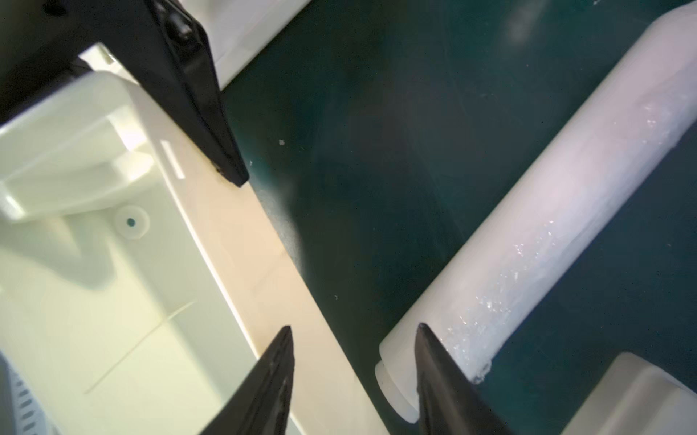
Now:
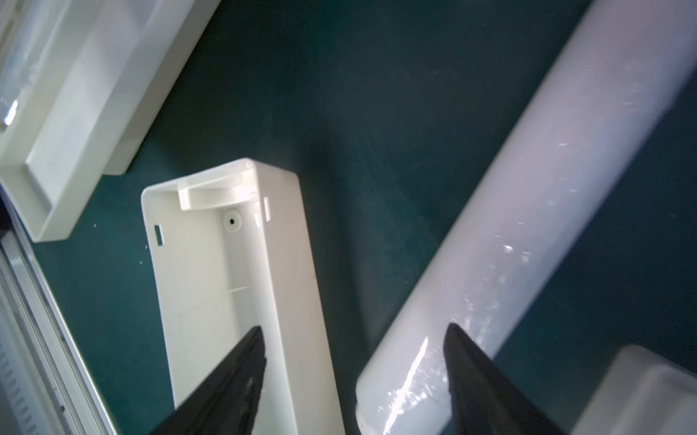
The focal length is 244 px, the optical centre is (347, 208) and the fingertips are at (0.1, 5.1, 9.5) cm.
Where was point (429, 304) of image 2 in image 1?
[449, 292]
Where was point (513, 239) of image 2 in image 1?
[526, 247]
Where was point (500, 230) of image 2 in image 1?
[516, 239]
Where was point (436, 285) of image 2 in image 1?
[457, 276]
